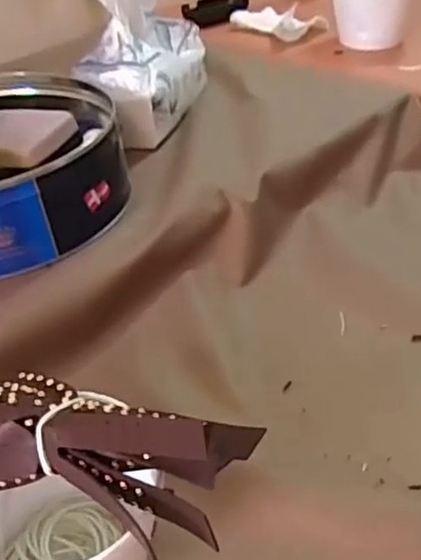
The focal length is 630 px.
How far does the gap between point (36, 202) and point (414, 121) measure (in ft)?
1.507

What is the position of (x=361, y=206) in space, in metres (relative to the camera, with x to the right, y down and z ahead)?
(0.159, -0.072, 0.688)

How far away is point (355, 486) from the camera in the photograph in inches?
15.10

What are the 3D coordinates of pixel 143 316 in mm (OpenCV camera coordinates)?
(-55, 33, 532)

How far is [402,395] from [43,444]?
267 millimetres

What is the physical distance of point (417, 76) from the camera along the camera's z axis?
85.2 cm

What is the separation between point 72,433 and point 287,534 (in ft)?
0.480

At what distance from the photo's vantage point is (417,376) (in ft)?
1.547

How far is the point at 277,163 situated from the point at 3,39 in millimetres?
571

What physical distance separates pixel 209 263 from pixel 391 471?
26.1cm

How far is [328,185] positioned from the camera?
2.235ft

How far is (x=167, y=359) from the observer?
0.499 m

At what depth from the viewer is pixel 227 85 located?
0.811 meters

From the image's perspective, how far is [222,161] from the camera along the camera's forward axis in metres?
0.652

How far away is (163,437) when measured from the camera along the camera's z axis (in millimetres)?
298

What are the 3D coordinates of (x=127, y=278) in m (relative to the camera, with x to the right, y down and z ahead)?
(-0.068, 0.002, 0.536)

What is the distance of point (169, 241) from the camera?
1.851 ft
